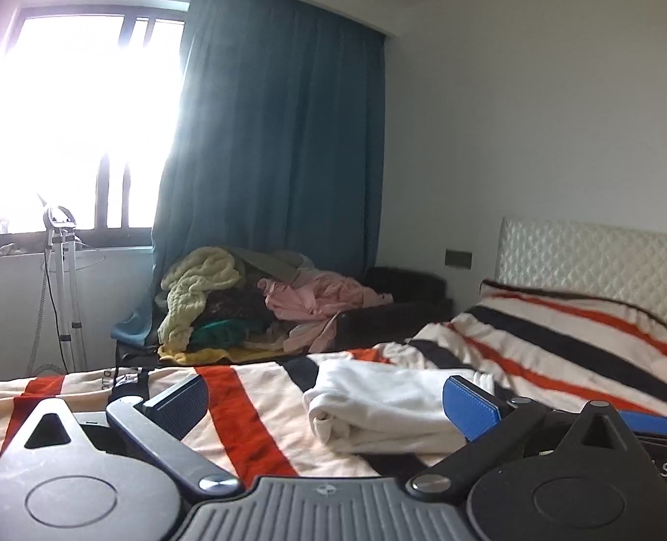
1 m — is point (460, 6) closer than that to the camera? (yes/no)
No

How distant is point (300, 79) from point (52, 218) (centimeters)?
160.4 cm

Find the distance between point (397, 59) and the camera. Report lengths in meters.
2.264 m

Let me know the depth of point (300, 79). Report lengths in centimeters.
203.6 cm

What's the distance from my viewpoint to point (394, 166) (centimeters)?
233.4 cm

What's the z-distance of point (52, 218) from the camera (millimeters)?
1231 mm

